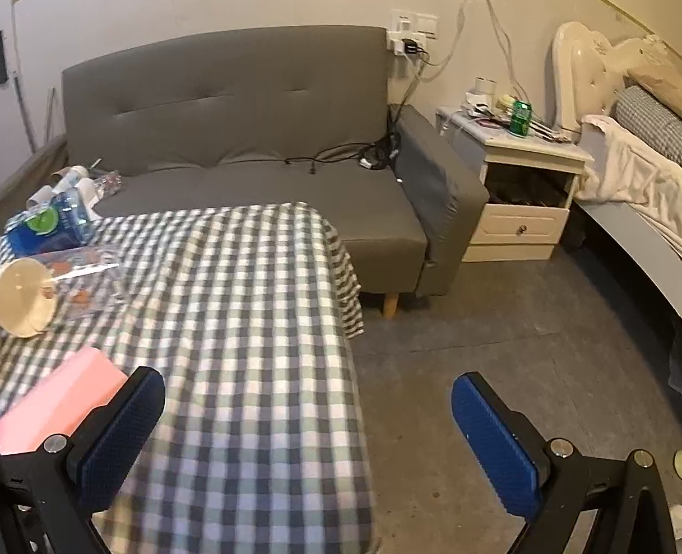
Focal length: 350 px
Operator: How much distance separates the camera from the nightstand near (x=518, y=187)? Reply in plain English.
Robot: The nightstand near (x=518, y=187) appears at a camera distance of 117.6 centimeters.
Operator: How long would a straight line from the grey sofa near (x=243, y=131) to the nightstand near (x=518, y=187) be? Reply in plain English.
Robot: The vector from the grey sofa near (x=243, y=131) to the nightstand near (x=518, y=187) has a length of 101.5 centimeters.
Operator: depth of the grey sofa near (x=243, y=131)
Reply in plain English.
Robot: Relative to the camera, the grey sofa near (x=243, y=131) sits at a depth of 99.7 centimeters.
